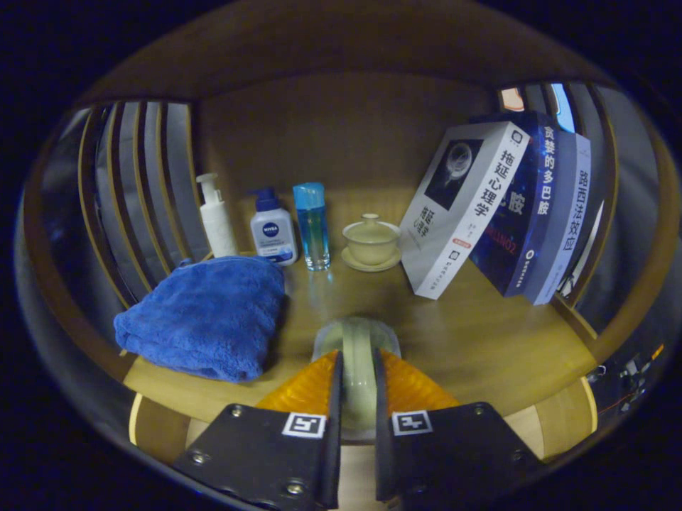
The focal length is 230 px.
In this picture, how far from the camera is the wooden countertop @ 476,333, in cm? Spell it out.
twenty centimetres

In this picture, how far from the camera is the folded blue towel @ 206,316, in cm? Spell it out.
seventeen centimetres

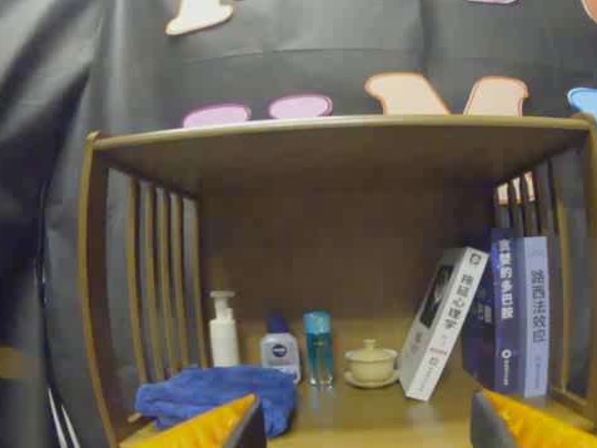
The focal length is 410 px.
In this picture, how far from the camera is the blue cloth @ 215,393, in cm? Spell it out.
forty-three centimetres

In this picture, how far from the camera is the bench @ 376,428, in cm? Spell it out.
forty-two centimetres

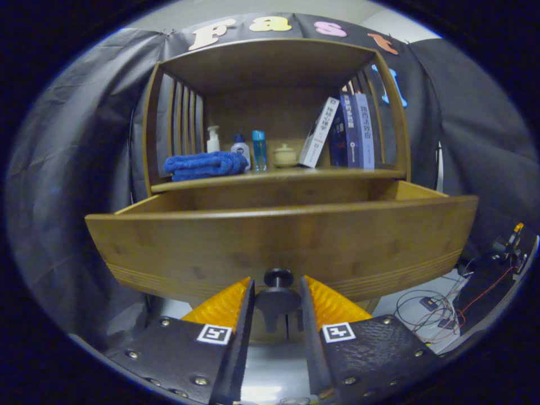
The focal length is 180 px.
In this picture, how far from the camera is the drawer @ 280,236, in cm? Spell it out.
fifteen centimetres

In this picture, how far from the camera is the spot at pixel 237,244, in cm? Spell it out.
fifteen centimetres

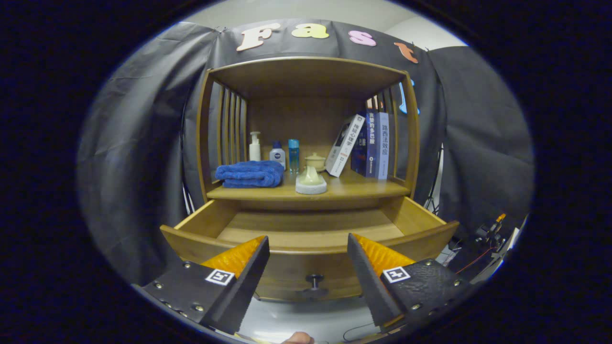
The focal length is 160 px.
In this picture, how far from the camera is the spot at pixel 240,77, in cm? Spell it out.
thirty-four centimetres

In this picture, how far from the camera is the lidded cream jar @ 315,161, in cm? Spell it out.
fifty-six centimetres

